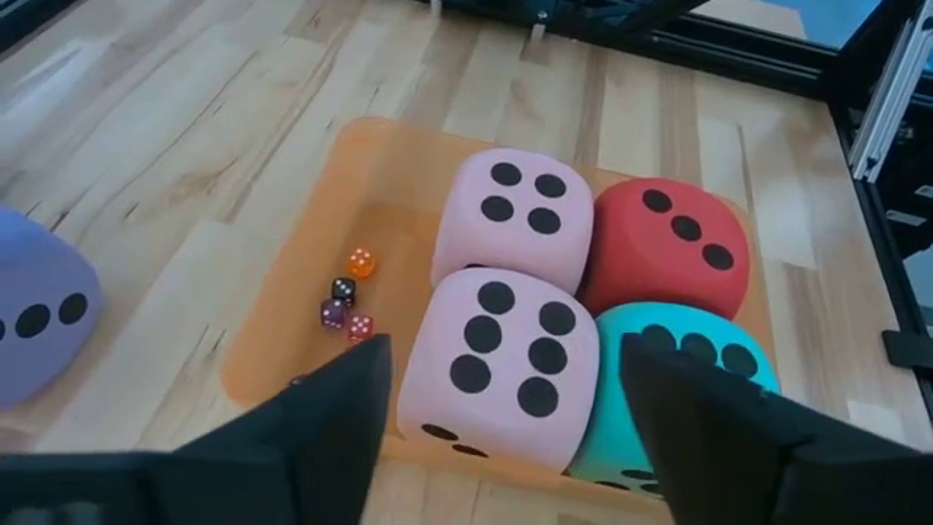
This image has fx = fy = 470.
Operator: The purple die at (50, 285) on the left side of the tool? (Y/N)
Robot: Y.
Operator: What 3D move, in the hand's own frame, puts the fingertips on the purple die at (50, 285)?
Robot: 8.6 inches to the left; 1.2 inches down; 4.6 inches forward.
